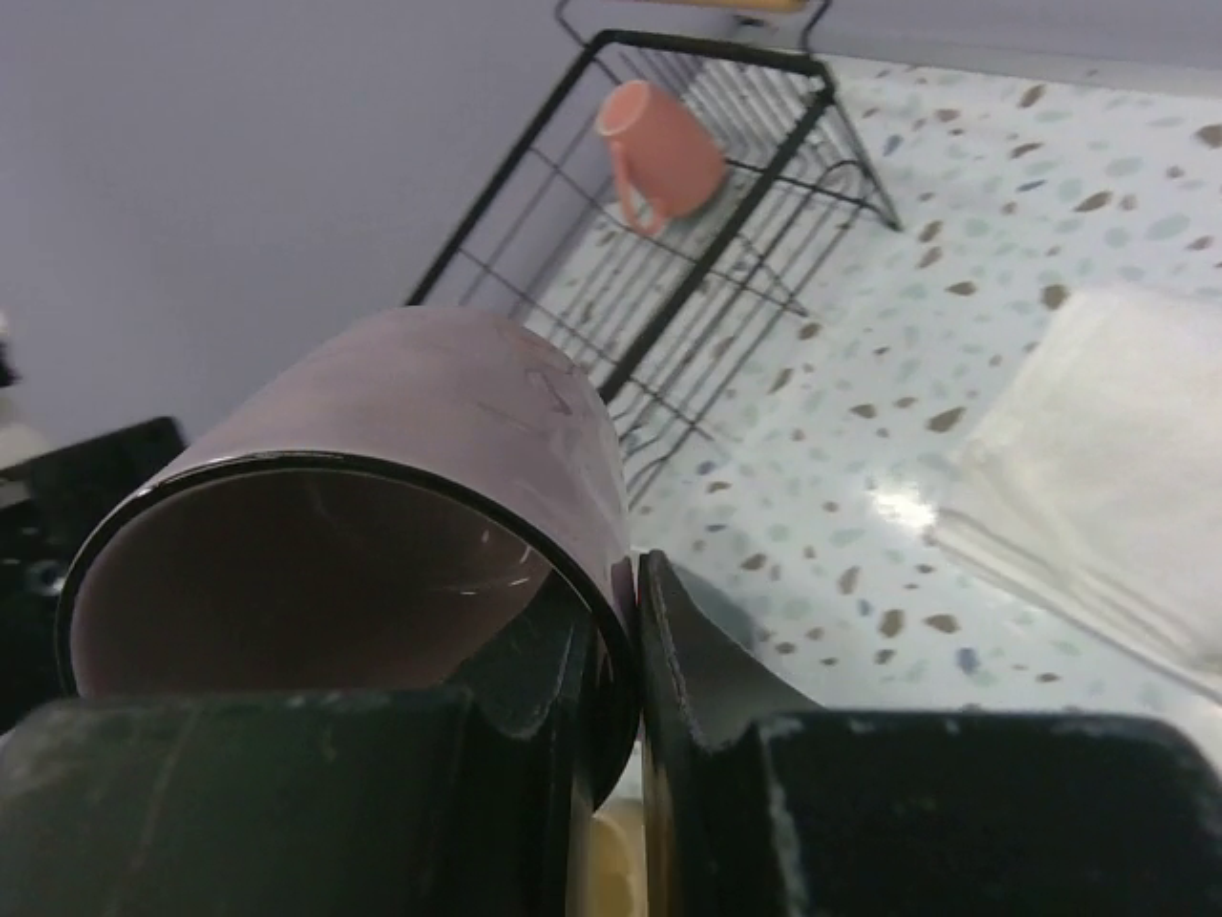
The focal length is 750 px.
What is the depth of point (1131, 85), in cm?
49.8
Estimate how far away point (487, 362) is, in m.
0.134
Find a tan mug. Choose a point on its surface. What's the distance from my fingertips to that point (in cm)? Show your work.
Where the fingertips would meet: pixel (619, 560), depth ~ 14.9 cm
Tan mug: pixel (663, 153), depth ~ 65.2 cm
Forward = object depth - fingertip depth = 65.2 - 14.9 = 50.3 cm
Right of the fingertips ~ 3.4 cm
Down from the fingertips ~ -29.3 cm
Straight-line distance = sqrt(forward**2 + right**2 + down**2) = sqrt(50.3**2 + 3.4**2 + (-29.3)**2) = 58.3 cm
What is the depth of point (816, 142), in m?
0.661
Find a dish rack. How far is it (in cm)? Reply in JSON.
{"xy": [604, 291], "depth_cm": 77.5}
